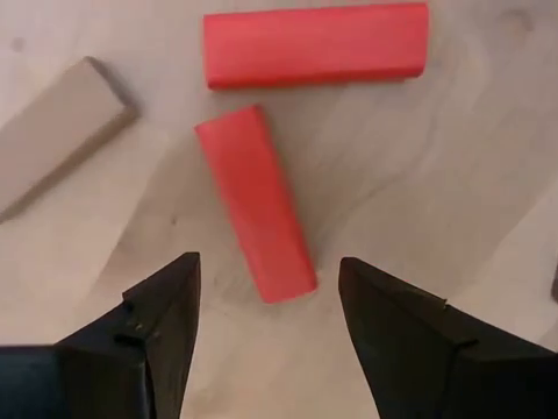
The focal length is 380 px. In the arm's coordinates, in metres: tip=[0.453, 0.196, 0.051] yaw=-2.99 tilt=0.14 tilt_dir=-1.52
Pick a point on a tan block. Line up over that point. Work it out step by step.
Tan block: pixel (36, 139)
Going straight down, the gripper lands at: (268, 243)
Gap right in the picture ≈ -0.085 m
Gap up in the picture ≈ 0.040 m
Picture right, in the arm's axes = (cos(yaw), sin(yaw)) = (cos(-2.99), sin(-2.99)) = (-0.989, -0.151)
Picture up, in the arm's axes = (-sin(yaw), cos(yaw)) = (0.151, -0.989)
Move = gap right × picture right + gap up × picture up = -0.085 × (-0.989, -0.151) + 0.040 × (0.151, -0.989) = (0.090, -0.027) m
Target = tip + move = (0.453, 0.196) + (0.090, -0.027) = (0.543, 0.169) m
Distance to move = √(0.090² + (-0.027)²) = 0.094 m
Lined up before the move (within 0.02 m)? 0.094 ≥ 0.02, so no
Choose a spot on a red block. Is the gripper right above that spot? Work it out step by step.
Red block: pixel (257, 204)
Going straight down, the gripper lands at: (268, 243)
Gap right in the picture ≈ -0.005 m
Gap up in the picture ≈ 0.016 m
Picture right, in the arm's axes = (cos(yaw), sin(yaw)) = (cos(-2.99), sin(-2.99)) = (-0.989, -0.151)
Picture up, in the arm's axes = (-sin(yaw), cos(yaw)) = (0.151, -0.989)
Move = gap right × picture right + gap up × picture up = -0.005 × (-0.989, -0.151) + 0.016 × (0.151, -0.989) = (0.007, -0.015) m
Target = tip + move = (0.453, 0.196) + (0.007, -0.015) = (0.460, 0.181) m
Distance to move = √(0.007² + (-0.015)²) = 0.017 m
Lined up (within 0.02 m)? 0.017 < 0.02, so yes
